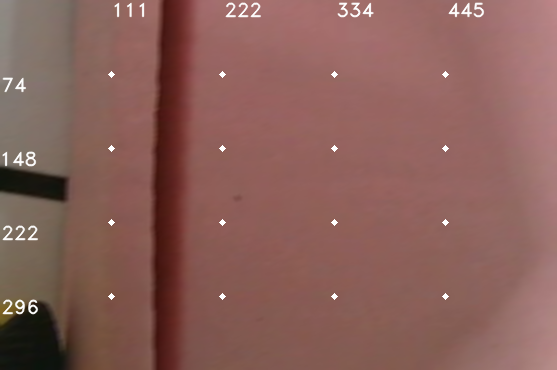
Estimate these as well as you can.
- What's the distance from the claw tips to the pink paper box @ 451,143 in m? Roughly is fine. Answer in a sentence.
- The separation between the fingertips and the pink paper box @ 451,143 measures 0.03 metres.
